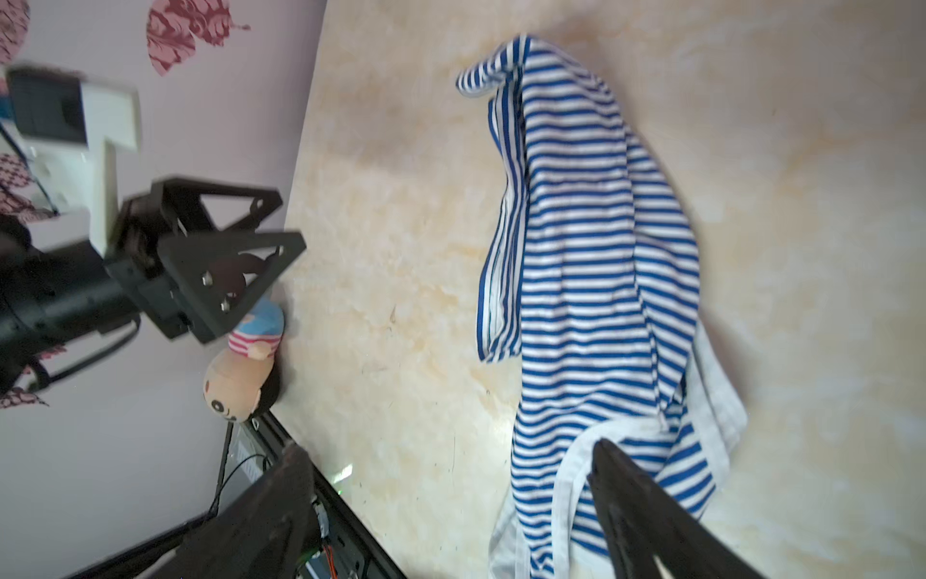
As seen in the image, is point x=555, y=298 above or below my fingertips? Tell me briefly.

In the image, point x=555, y=298 is above the fingertips.

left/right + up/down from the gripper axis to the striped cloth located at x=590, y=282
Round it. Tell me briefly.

Shift 10 centimetres right and 2 centimetres down.

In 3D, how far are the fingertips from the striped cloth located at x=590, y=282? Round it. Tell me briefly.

18 centimetres.

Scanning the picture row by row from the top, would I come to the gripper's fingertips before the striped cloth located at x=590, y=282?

No.

